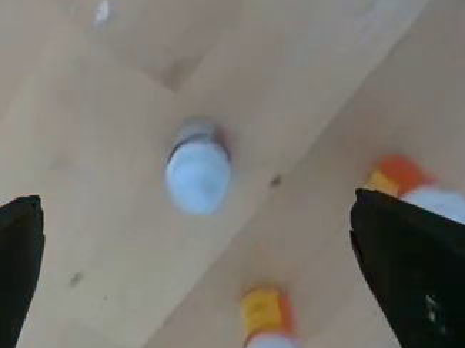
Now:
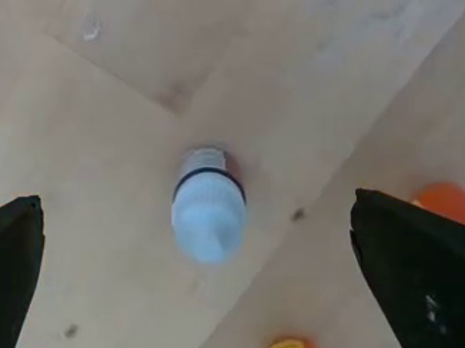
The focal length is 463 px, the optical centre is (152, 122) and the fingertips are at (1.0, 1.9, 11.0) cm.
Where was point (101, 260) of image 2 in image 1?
[104, 217]
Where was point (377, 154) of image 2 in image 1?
[346, 130]
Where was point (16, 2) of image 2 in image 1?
out of view
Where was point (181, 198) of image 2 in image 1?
[175, 163]
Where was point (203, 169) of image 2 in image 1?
[195, 138]
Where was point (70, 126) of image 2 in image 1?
[79, 100]
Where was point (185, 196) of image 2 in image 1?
[179, 161]
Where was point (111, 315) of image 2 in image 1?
[112, 266]
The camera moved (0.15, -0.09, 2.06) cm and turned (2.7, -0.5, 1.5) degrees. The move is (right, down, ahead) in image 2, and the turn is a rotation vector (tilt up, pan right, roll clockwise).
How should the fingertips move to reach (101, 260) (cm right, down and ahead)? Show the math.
In image 1: (104, 217)
Lens distortion: small
Corrected for the turn = (104, 217) rotated by (-2.7, 0.5, -1.5) degrees = (110, 241)
Parallax in y = 241 − 260 = -19 px
Pixels from centre = 241 − 122 = 119 px
Depth = (focal length × move down − pixels from centre × move ahead) / parallax = (463 × (-0.09) − 119 × 2.06) / (-19) = (-41.67 − 245.14) / (-19) = -286.81 / (-19) = 15.1 cm
Right of the camera = (x − centre x) × depth / focal length = (101 − 152) × 15.1 / 463 = -1.7 cm
Down from the camera = (y − centre y) × depth / focal length = (260 − 122) × 15.1 / 463 = 4.5 cm
From the fingertips = (right, down, depth) − fingertips = (-1.7, 4.5, 15.1) − (1.0, 1.9, 11.0) = (-2.7, 2.6, 4.1) cm
Would closing now pinch that exact spot? no
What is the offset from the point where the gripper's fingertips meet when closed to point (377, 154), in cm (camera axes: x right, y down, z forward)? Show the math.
In image 1: (346, 130)
Lens distortion: small
Corrected for the turn = (346, 130) rotated by (-2.7, 0.5, -1.5) degrees = (352, 147)
Parallax in x = 352 − 377 = -25 px
Pixels from centre = 352 − 152 = 200 px
Depth = (focal length × move right − pixels from centre × move ahead) / parallax = (463 × 0.15 − 200 × 2.06) / (-25) = (69.45 − 412) / (-25) = -342.55 / (-25) = 13.7 cm
Right of the camera = (x − centre x) × depth / focal length = (377 − 152) × 13.7 / 463 = 6.7 cm
Down from the camera = (y − centre y) × depth / focal length = (154 − 122) × 13.7 / 463 = 0.9 cm
From the fingertips = (right, down, depth) − fingertips = (6.7, 0.9, 13.7) − (1.0, 1.9, 11.0) = (5.7, -1.0, 2.7) cm
Would closing now pinch that exact spot? no
